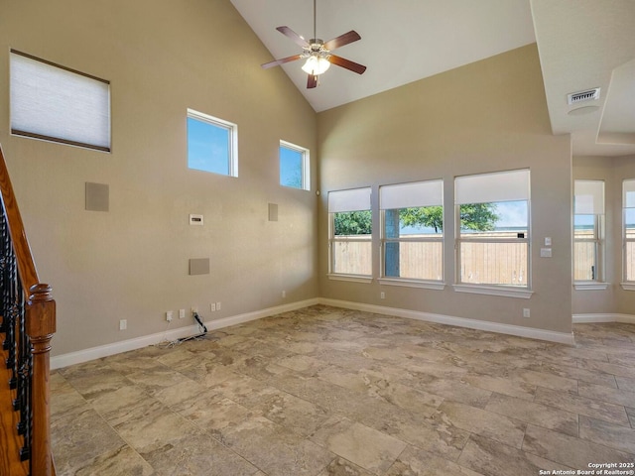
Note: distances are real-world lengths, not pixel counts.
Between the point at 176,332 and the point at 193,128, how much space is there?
3.06m

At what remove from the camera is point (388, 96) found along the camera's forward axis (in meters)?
5.89

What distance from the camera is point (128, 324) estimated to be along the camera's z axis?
4.01 meters

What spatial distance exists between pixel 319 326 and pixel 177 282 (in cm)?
230

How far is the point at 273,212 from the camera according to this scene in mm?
5945

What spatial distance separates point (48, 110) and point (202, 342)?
3.29 m

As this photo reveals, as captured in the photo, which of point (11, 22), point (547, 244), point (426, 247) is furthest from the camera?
point (426, 247)

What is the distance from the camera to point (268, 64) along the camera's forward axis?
13.5ft

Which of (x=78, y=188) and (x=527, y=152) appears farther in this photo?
(x=527, y=152)

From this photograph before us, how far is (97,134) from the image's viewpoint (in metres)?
3.83

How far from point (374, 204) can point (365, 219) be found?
0.38m

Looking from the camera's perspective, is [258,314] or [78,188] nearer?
[78,188]

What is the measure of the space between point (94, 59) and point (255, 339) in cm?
403

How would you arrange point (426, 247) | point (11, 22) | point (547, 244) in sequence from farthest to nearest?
point (426, 247)
point (547, 244)
point (11, 22)

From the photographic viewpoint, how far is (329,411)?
262cm

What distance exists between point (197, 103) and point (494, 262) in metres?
5.17

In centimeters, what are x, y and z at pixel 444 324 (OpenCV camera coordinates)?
(209, 143, 518)

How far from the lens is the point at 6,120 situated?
315 centimetres

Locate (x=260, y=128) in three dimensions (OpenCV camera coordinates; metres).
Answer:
(-1.04, -1.99, 5.72)

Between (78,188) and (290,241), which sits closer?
(78,188)

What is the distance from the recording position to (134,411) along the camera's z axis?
2607mm

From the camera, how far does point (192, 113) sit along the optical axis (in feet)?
15.7

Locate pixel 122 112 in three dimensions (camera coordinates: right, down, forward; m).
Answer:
(-2.44, -1.57, 3.95)
